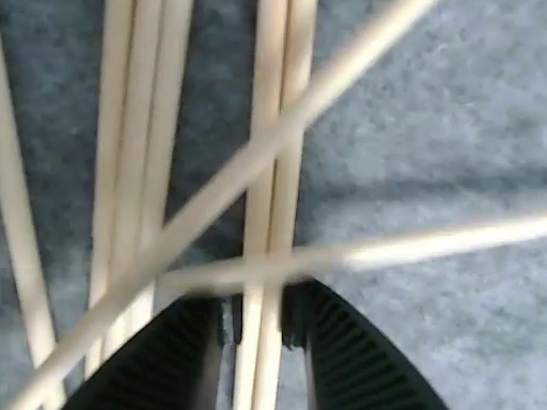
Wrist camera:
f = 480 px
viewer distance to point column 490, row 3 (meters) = 0.103
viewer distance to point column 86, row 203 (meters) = 0.118
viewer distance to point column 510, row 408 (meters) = 0.137
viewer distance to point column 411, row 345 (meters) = 0.131
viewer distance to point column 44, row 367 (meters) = 0.124
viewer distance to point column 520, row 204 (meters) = 0.118
